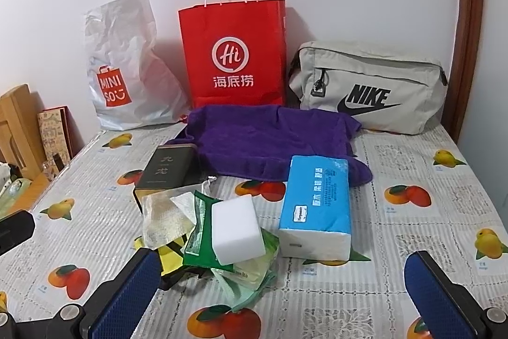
> From the camera's view, to catch the blue tissue pack before it topples sideways into the white sponge block seen at (236,233), put the support on its left or right side?
Left
> Which way does the grey Nike bag seen at (388,89) travel if it's shoved inward, toward the photo's middle, left or right?
Left
